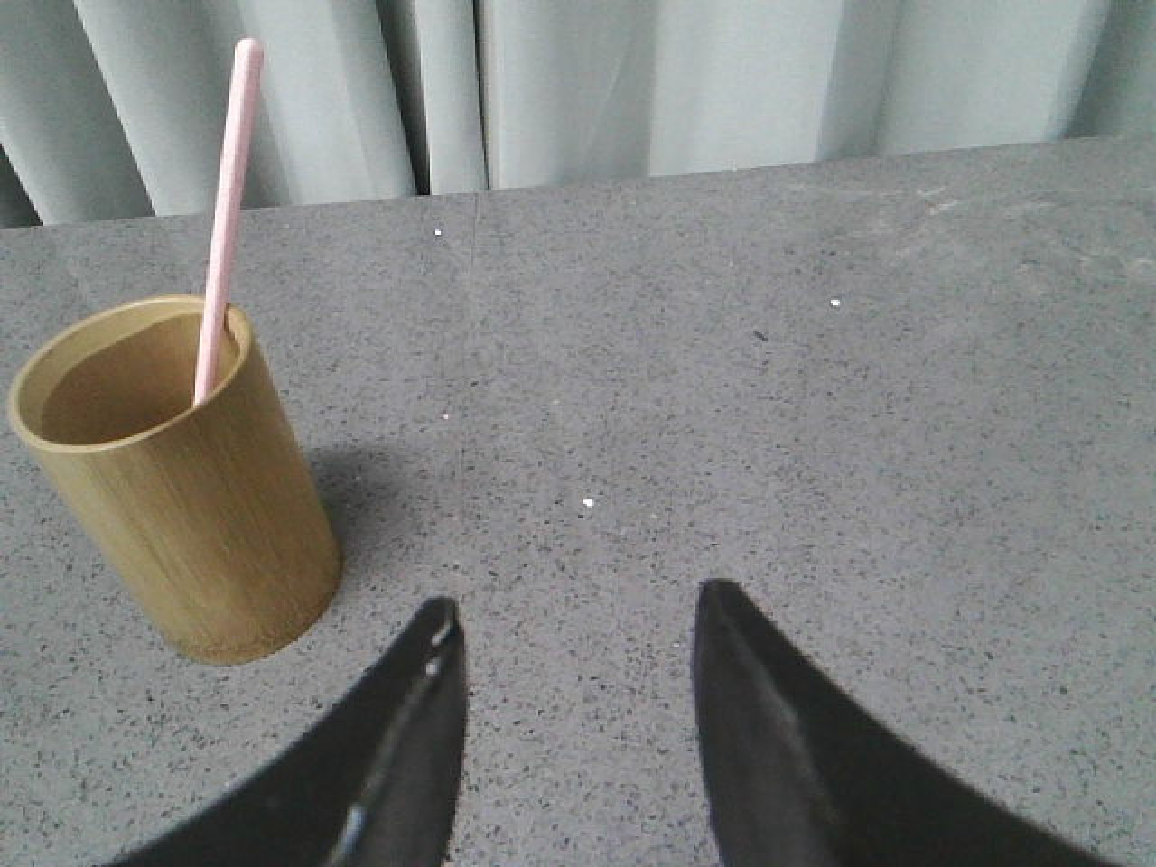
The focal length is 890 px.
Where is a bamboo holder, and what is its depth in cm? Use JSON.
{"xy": [194, 497], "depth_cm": 29.7}
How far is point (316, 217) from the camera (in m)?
0.62
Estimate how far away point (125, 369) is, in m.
0.34
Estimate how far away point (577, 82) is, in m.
0.61
